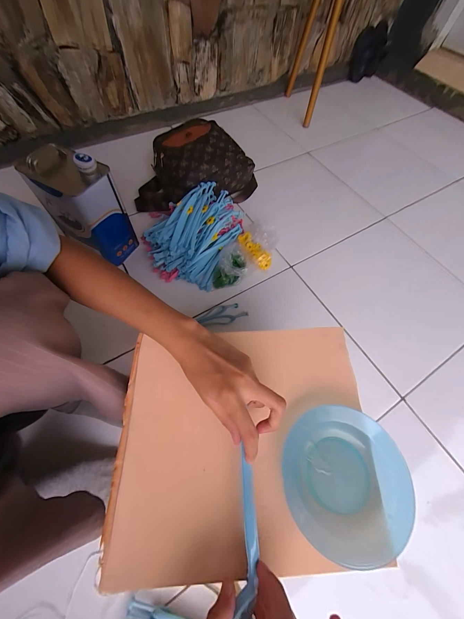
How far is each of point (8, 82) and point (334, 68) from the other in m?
1.25

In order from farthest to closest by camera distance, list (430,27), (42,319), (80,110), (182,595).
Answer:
1. (430,27)
2. (80,110)
3. (182,595)
4. (42,319)

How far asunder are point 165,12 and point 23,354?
3.256 ft

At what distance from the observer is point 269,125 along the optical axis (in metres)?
1.02

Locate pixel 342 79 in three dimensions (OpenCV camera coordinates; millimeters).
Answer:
(522, -1094, 1106)

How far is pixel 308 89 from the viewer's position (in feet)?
3.43

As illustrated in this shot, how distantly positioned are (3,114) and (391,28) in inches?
61.24

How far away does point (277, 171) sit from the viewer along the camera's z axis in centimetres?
85.5

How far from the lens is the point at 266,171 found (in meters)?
0.86

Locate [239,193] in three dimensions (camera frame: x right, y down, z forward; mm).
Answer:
(25, -383, 798)

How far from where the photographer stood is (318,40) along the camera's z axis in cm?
91.5

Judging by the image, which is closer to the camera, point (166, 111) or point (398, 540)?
point (398, 540)

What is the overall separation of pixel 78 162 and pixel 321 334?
52.7 centimetres

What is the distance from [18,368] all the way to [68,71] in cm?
91.2

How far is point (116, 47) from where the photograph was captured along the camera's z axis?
67.5cm

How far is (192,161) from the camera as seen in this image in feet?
2.16

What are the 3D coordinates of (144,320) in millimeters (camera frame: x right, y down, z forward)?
(-100, 10, 293)

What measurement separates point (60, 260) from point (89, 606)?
0.51 m

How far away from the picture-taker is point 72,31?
2.033ft

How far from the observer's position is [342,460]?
306mm

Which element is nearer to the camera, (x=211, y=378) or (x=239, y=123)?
(x=211, y=378)

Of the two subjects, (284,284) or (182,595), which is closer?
(182,595)

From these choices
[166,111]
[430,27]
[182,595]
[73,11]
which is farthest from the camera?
[430,27]
